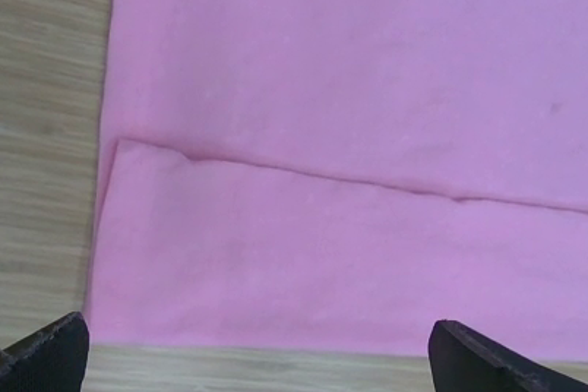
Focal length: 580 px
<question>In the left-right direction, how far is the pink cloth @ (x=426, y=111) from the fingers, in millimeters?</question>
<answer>right by 90mm</answer>
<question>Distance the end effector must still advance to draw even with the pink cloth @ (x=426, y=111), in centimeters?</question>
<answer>18.8cm</answer>
